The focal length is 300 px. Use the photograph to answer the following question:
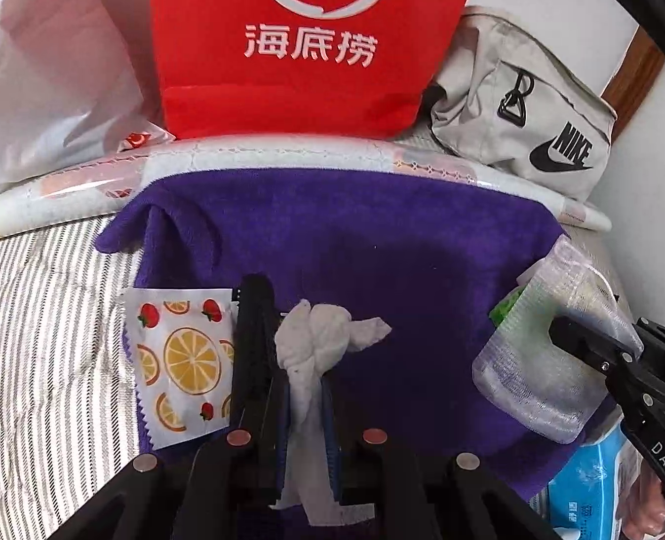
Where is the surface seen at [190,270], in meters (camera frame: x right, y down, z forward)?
(-0.075, -0.001, 0.148)

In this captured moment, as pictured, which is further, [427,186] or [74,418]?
[427,186]

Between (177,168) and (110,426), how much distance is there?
0.15 metres

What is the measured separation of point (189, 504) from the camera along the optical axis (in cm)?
4.5

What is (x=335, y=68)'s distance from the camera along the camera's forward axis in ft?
0.65

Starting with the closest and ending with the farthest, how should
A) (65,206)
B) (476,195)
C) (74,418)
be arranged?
(74,418) < (65,206) < (476,195)

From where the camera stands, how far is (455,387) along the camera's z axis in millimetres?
161

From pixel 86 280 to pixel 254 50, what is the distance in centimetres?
19.3

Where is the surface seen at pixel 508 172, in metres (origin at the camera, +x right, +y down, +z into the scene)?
(0.183, -0.104, 0.265)

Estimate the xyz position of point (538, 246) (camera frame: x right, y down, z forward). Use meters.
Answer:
(0.195, -0.027, 0.238)

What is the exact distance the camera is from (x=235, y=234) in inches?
6.65

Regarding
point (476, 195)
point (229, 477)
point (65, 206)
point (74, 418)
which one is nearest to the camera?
point (229, 477)

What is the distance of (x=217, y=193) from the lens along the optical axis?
0.16 m

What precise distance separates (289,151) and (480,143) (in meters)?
0.20

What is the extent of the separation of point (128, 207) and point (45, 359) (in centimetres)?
10.5

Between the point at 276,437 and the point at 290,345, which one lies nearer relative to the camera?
the point at 276,437

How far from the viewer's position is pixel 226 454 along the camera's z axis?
2.54 inches

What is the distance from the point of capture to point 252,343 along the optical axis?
13.7cm

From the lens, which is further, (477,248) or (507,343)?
(477,248)

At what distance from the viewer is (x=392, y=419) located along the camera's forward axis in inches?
5.64

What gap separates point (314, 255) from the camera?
0.603 ft

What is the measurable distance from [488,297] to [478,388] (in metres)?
0.07

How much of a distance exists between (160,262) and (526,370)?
0.675 feet
